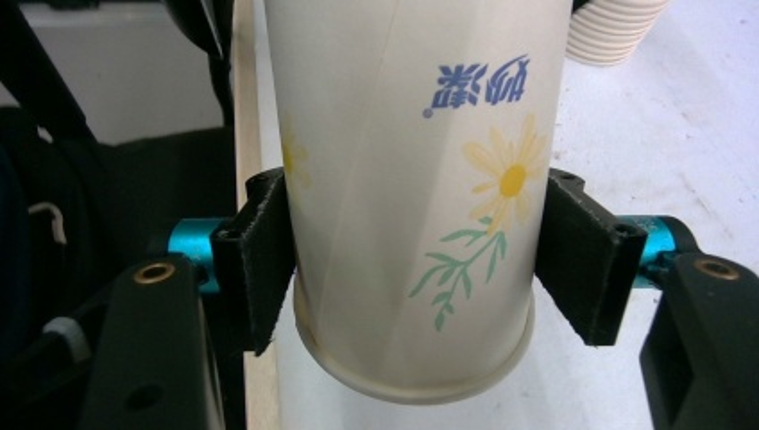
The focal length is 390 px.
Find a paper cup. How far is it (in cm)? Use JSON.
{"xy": [417, 83], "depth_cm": 6.6}
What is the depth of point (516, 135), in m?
0.07
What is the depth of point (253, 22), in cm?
29.8
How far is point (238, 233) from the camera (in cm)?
7.9
